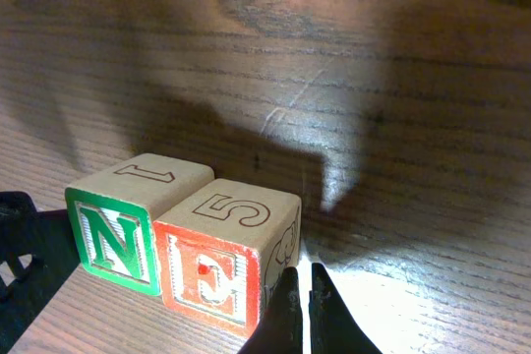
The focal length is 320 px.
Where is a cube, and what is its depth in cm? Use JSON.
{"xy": [121, 197], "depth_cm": 8.3}
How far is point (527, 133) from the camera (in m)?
0.072
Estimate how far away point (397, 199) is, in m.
0.088
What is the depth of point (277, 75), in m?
0.087
